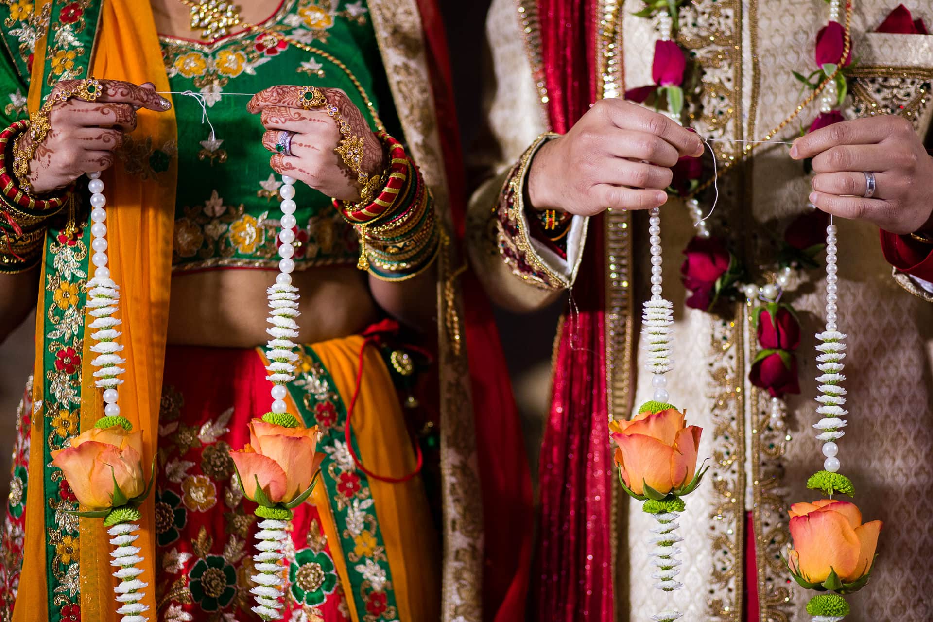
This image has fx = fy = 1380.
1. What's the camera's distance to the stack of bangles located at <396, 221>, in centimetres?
115.7 cm
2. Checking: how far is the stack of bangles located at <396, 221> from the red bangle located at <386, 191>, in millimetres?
34 mm
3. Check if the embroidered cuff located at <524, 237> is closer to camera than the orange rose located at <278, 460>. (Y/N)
N
